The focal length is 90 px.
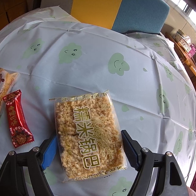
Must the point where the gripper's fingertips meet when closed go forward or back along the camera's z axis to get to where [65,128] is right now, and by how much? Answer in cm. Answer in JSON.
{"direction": "back", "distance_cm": 3.1}

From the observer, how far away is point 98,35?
208 millimetres

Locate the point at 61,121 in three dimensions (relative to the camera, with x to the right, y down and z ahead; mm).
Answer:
(-41, 26, 97)

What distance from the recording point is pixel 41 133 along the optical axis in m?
0.10

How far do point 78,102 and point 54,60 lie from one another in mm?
101

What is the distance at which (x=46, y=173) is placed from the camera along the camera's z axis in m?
0.08

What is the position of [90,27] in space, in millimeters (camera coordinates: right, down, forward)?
(-17, -214, 220)

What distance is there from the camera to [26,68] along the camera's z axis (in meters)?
0.13

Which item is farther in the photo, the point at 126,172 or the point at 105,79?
the point at 105,79

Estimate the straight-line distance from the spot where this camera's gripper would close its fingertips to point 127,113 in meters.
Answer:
0.06

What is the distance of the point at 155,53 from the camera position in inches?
9.58

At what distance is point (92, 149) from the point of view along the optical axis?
9.0 cm

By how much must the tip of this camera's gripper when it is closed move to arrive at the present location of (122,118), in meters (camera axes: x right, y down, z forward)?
(0.046, -0.016, 0.008)

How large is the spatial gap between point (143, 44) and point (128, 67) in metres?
0.16

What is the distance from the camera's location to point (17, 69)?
12.4cm

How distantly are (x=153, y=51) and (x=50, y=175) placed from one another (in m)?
0.40

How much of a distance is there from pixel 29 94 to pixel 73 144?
10.0cm

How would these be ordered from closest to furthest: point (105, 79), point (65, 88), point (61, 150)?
point (61, 150), point (65, 88), point (105, 79)

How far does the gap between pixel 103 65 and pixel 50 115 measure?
0.412 feet

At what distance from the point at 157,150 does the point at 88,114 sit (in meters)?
0.14

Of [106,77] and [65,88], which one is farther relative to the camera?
[106,77]

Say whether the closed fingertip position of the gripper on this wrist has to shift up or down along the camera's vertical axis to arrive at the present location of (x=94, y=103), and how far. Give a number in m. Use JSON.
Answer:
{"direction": "up", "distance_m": 0.039}

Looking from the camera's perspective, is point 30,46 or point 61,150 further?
point 30,46

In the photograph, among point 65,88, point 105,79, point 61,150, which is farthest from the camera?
point 105,79

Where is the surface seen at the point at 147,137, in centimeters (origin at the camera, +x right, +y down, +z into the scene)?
(8.4, 6.4, 12.9)

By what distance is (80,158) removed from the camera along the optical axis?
0.277 ft

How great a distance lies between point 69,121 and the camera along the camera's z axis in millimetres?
98
